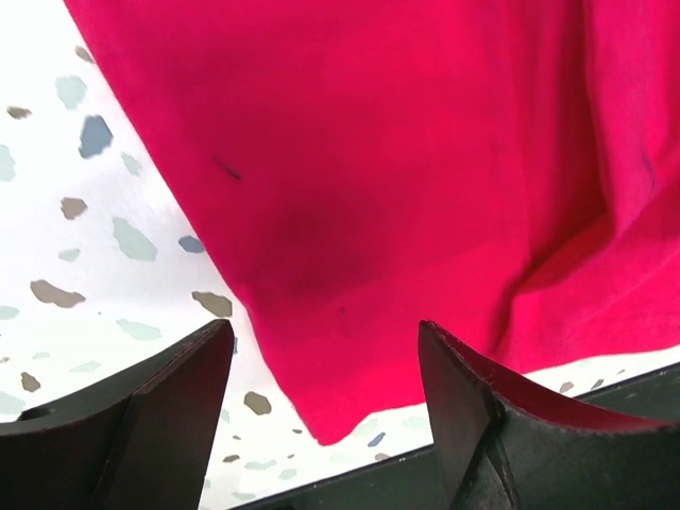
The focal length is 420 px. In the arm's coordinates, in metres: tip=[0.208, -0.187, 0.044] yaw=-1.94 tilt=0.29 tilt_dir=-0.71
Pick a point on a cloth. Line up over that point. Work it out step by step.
Cloth: at (457, 164)
Spot straight below the gripper: (319, 276)
Gap right in the image ≈ 0.052 m
Gap up in the image ≈ 0.048 m
Image right, in the arm's axes = (cos(yaw), sin(yaw)) = (cos(-1.94), sin(-1.94)) = (-0.361, -0.933)
Image up, in the arm's axes = (-sin(yaw), cos(yaw)) = (0.933, -0.361)
Move = gap right · image right + gap up · image up = 0.052 · (-0.361, -0.933) + 0.048 · (0.933, -0.361) = (0.026, -0.066) m
Goal = tip + move = (0.208, -0.187) + (0.026, -0.066) = (0.234, -0.253) m
Length of the move = √(0.026² + (-0.066)²) = 0.071 m
Already lined up (within 0.02 m)? 0.071 ≥ 0.02, so no
